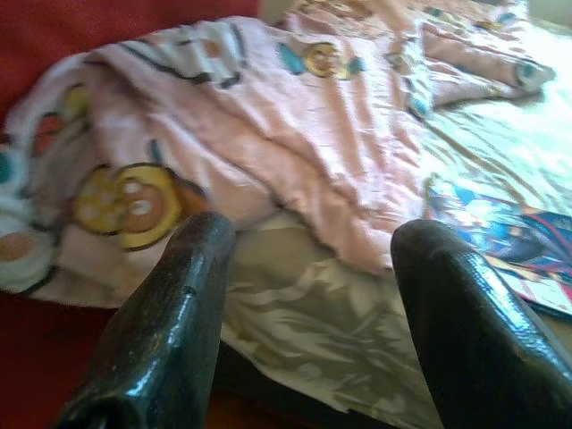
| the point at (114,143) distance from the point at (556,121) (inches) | 32 |
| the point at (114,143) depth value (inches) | 14 |
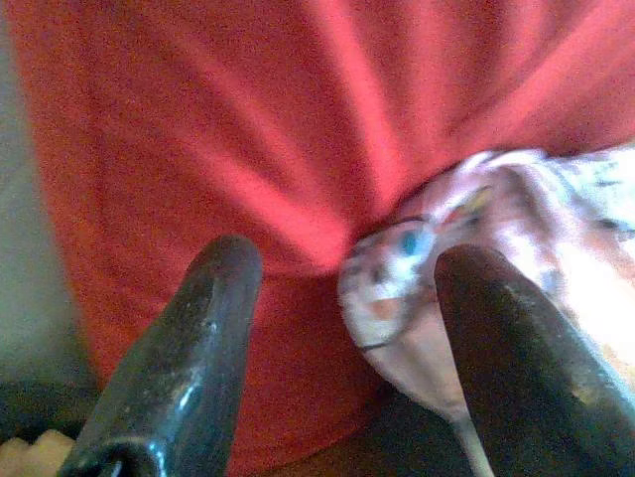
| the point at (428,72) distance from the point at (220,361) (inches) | 7 |
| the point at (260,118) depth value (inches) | 7 |
